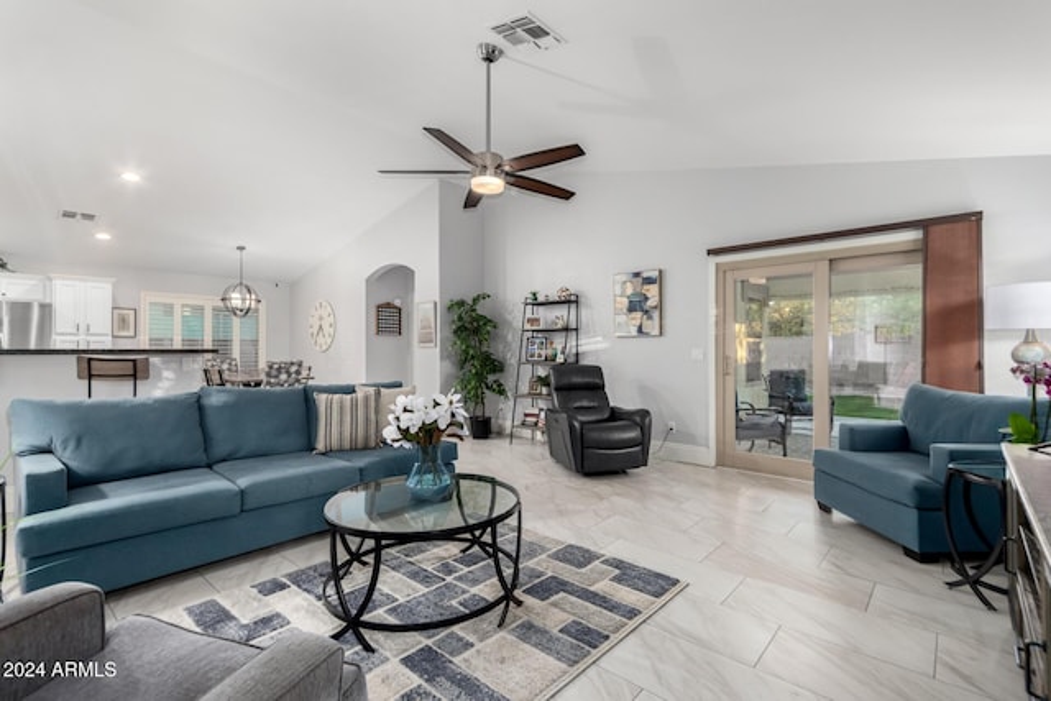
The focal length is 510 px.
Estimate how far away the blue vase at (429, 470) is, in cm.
255.5
